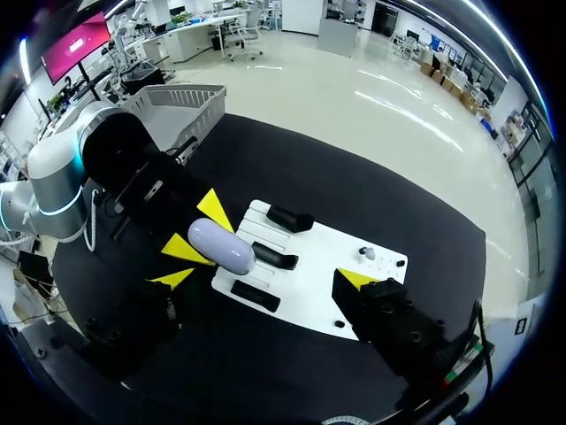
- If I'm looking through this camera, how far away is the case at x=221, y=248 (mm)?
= 112
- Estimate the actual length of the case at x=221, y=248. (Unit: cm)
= 5.0
